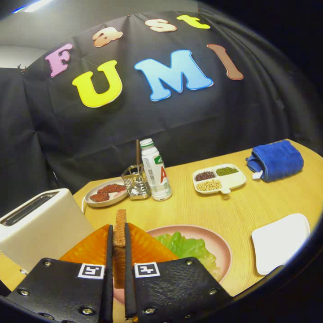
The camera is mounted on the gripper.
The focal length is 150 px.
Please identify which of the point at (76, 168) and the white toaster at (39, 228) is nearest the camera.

The white toaster at (39, 228).

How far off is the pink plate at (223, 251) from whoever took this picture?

It's 7.5in away.

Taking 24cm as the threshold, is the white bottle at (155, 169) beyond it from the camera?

Yes.

